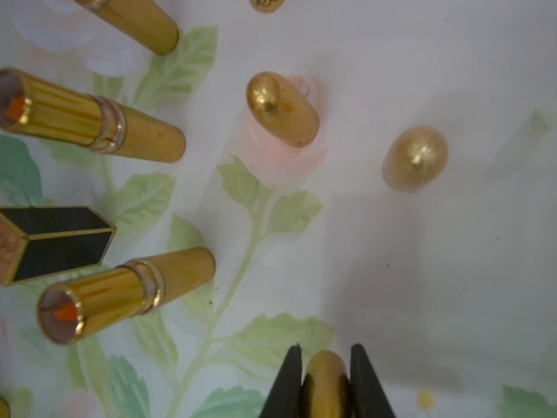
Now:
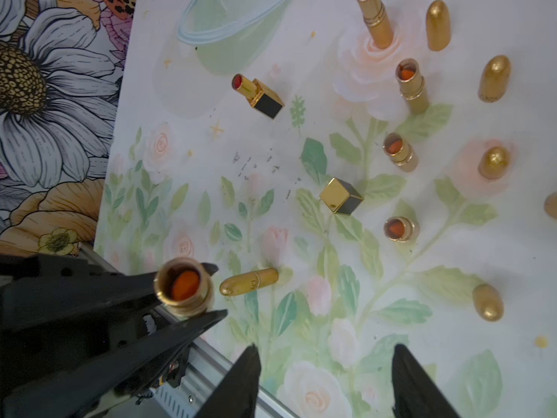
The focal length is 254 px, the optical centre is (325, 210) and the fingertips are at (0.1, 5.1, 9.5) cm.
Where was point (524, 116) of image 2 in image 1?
[322, 26]
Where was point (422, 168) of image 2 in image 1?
[194, 151]
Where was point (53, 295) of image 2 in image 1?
out of view
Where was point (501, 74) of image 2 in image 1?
out of view
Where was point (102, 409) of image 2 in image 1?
out of view
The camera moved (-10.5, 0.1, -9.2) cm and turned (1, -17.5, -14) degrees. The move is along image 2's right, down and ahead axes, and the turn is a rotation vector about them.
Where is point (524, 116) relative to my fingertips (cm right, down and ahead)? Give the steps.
In image 1: (322, 26)
Lens distortion: small
Corrected for the turn = (322, 26) rotated by (-1, 17.5, 14) degrees = (449, 34)
Shift in y = 34 - 116 = -82 px
Pixels from centre = 34 - 210 = -176 px
Depth = (focal length * move down - pixels from centre * move ahead) / shift = (254 * 0.1 - (-176) * (-9.2)) / (-82) = (25.4 - 1619.2) / (-82) = -1593.8 / (-82) = 19.4 cm
Right of the camera: about 15.2 cm
Down from the camera: about -6.7 cm
From the fingertips = (right, down, depth) - fingertips = (15.2, -6.7, 19.4) - (0.1, 5.1, 9.5) = (15.1, -11.8, 9.9) cm
If I closed now, would that point be between the fingertips? no
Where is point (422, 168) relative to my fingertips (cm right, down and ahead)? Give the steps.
In image 1: (194, 151)
Lens distortion: small
Corrected for the turn = (194, 151) rotated by (-1, 17.5, 14) degrees = (296, 143)
Shift in x = 296 - 422 = -126 px
Pixels from centre = 296 - 325 = -29 px
Depth = (focal length * move right - pixels from centre * move ahead) / shift = (254 * (-10.5) - (-29) * (-9.2)) / (-126) = (-2667 - 266.8) / (-126) = -2933.8 / (-126) = 23.3 cm
Right of the camera: about 8.9 cm
Down from the camera: about -3.6 cm
From the fingertips = (right, down, depth) - fingertips = (8.9, -3.6, 23.3) - (0.1, 5.1, 9.5) = (8.8, -8.7, 13.8) cm
If I closed now, would that point be between the fingertips? no
